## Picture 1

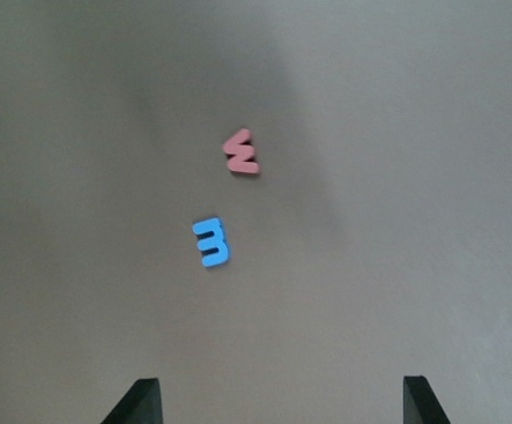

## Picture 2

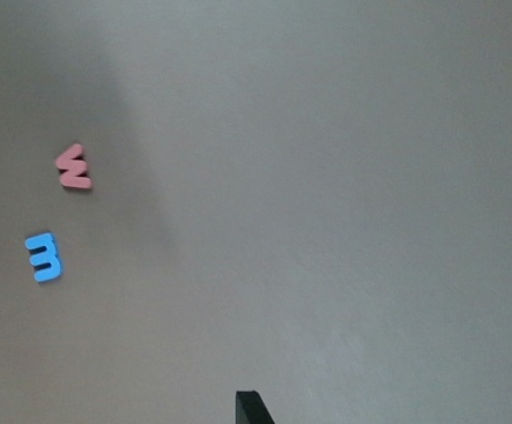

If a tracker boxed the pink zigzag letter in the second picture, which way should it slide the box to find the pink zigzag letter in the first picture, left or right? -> right
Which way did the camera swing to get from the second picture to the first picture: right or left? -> left
